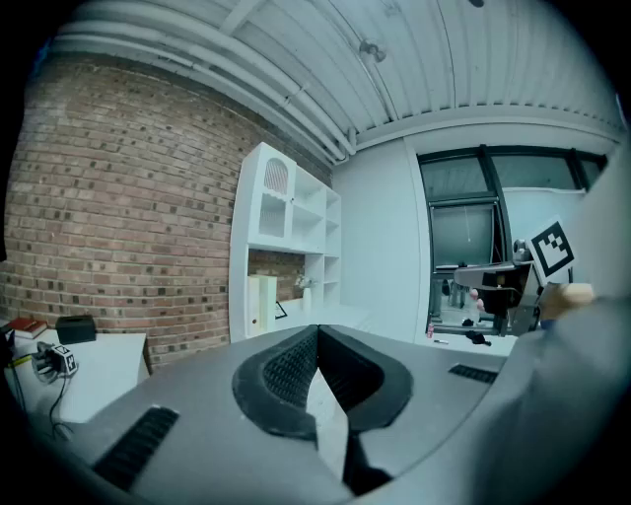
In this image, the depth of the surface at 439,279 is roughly 1.44 metres.
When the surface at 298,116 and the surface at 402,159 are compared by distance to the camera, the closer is the surface at 298,116.
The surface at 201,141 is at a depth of 0.72 metres.
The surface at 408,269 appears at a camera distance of 1.33 metres.
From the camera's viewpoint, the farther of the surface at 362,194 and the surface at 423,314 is the surface at 362,194.
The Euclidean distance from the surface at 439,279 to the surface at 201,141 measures 2.56 metres.
